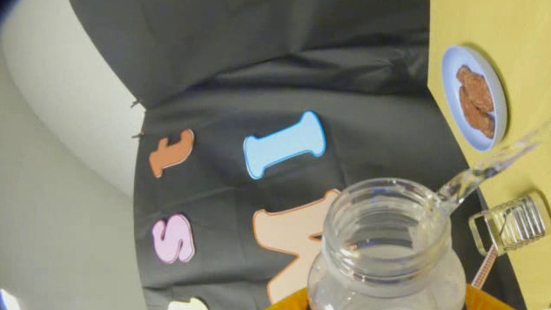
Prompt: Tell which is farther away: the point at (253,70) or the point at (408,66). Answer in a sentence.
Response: In this photo, of the point at (253,70) and the point at (408,66), the more distant one is the point at (253,70).

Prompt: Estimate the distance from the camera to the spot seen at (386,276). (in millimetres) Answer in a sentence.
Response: From the viewpoint of this photo, the spot seen at (386,276) is 77 millimetres away.

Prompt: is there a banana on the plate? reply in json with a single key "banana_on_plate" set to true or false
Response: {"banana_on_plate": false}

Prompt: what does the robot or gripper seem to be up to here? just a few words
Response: maybe handling a clear glass jar

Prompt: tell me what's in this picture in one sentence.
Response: a clear jar sits in front of a black sheet with colorful letter cutouts on it, next to a yellow surface holding a pale plate of brown food and a small ridged clear or metallic object.

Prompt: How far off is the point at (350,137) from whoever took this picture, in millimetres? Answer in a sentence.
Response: The distance between the lens and the point at (350,137) is 872 millimetres.

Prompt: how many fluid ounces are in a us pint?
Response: there are 16 fluid ounces in a us pint.

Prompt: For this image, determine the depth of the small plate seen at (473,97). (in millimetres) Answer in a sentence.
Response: Seen from the camera, the small plate seen at (473,97) lies at a depth of 399 millimetres.

